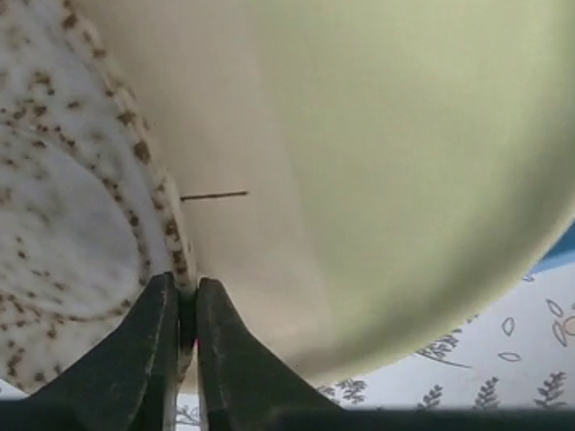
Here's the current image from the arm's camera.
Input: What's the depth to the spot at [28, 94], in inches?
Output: The depth of the spot at [28, 94] is 4.8 inches.
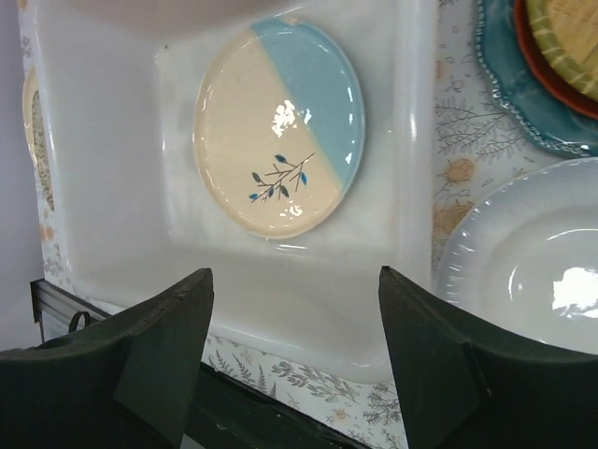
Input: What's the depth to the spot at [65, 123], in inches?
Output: The depth of the spot at [65, 123] is 14.2 inches.
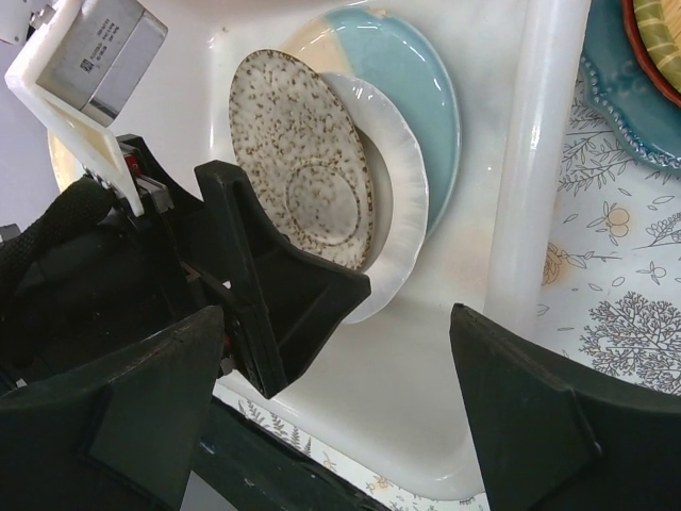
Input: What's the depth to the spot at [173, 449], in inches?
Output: The depth of the spot at [173, 449] is 4.1 inches.
